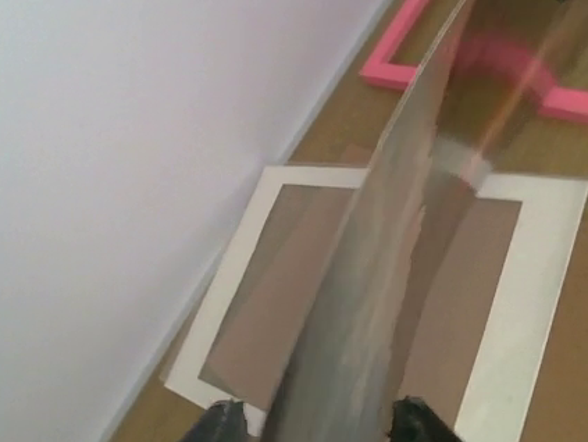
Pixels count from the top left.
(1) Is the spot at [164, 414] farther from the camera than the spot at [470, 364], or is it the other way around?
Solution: the spot at [164, 414]
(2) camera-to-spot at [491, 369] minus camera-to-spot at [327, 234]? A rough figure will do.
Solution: approximately -17 centimeters
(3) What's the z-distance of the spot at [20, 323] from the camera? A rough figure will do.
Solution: approximately 58 centimeters
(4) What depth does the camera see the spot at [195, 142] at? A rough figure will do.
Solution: approximately 64 centimeters
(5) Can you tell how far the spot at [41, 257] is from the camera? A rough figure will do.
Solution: approximately 57 centimeters
